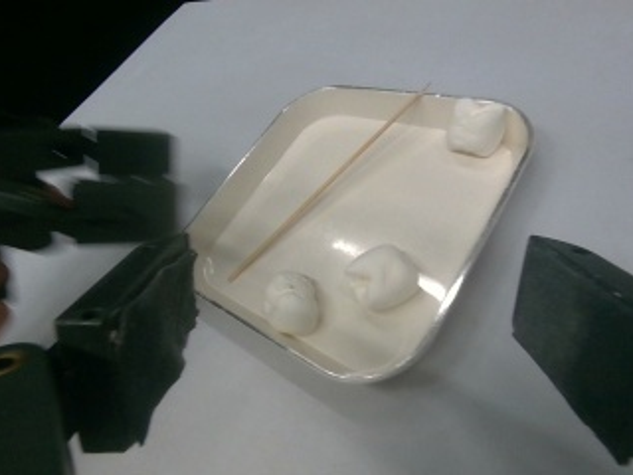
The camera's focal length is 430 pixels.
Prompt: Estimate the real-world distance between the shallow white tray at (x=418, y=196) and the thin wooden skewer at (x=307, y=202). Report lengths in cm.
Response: Approx. 6.2cm.

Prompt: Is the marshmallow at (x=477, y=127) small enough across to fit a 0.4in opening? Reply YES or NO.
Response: NO.

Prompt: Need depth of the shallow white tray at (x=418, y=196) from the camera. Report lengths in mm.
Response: Approx. 214mm.

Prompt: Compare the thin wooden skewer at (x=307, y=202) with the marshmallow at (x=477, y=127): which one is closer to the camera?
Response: The marshmallow.

